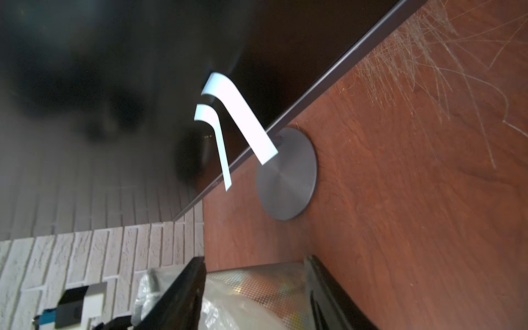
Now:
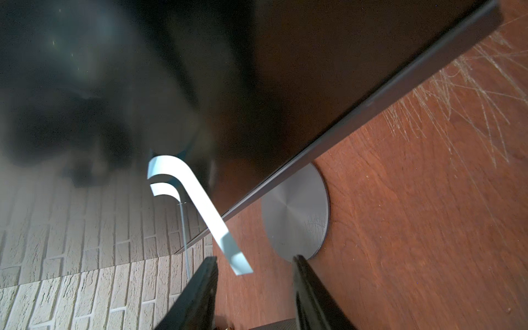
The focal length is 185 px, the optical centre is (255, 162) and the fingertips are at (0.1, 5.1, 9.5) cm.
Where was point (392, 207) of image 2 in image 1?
[368, 162]
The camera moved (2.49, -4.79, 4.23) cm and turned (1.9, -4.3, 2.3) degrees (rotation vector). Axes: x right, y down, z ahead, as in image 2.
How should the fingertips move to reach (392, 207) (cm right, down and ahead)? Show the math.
Match in image 1: (368, 162)
Lens distortion: small, but non-square pixels can throw off triangulation
Depth by eye ≈ 22.1 cm
Right of the camera ≈ 16.4 cm
Down from the camera ≈ 5.1 cm
Offset = (right, down, depth) − fingertips = (16.4, 5.1, 22.1) − (0.1, 5.1, 9.5) = (16.3, 0.0, 12.6) cm
Between the fingers? no
